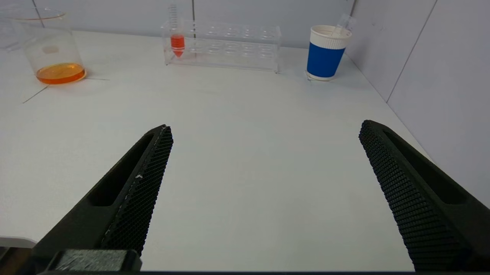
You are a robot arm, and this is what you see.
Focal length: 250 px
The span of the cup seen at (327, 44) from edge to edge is 63 mm.
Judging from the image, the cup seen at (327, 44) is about 111 mm long.
